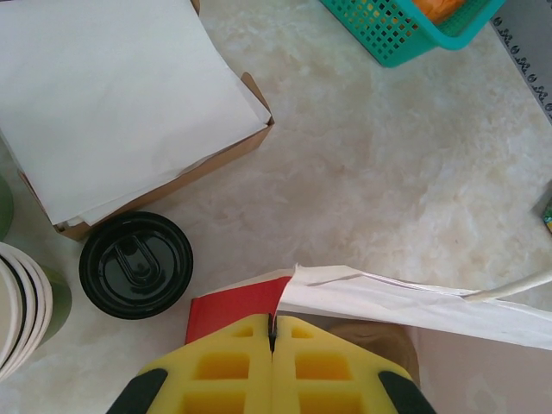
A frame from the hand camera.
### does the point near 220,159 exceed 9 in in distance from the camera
yes

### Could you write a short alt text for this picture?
A yellow gripper reaches over a pale marbled surface with a black cup lid, a green basket and a stack of white paper in a cardboard box.

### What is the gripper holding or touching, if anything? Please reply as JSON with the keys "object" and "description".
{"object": "paper bag or wrapper", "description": "a red and white papery item with a torn-looking edge, at the gripper's fingertips; the photo doesn't make clear whether it is firmly gripped"}

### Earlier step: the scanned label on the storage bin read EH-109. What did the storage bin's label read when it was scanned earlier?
EH-109

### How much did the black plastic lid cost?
Can't tell from the photo.

